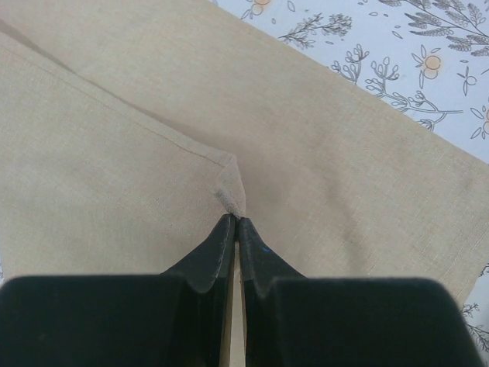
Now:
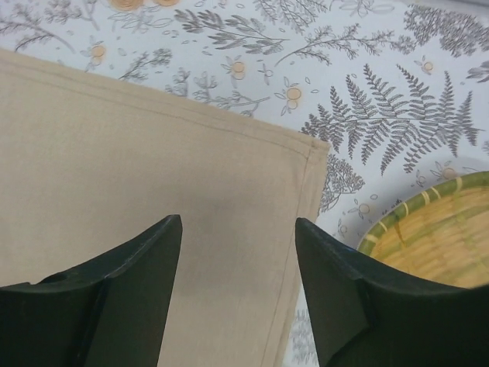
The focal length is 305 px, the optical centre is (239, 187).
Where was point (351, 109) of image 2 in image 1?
out of view
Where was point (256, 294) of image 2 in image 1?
hidden
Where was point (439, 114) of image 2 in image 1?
out of view
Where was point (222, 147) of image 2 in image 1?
[383, 155]
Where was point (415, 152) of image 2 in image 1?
out of view
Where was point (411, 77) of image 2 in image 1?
out of view
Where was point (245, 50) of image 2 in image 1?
[448, 43]
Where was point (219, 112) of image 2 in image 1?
[392, 113]
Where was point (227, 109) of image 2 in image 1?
[403, 110]
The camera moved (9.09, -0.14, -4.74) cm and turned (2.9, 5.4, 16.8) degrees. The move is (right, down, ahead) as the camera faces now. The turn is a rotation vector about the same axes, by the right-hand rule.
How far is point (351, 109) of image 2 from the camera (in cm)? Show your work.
In image 1: out of view, so can't triangulate
Depth by eye ≈ 27.6 cm
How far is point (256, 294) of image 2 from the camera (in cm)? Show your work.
In image 1: hidden, so can't triangulate
Depth by eye ≈ 26.8 cm
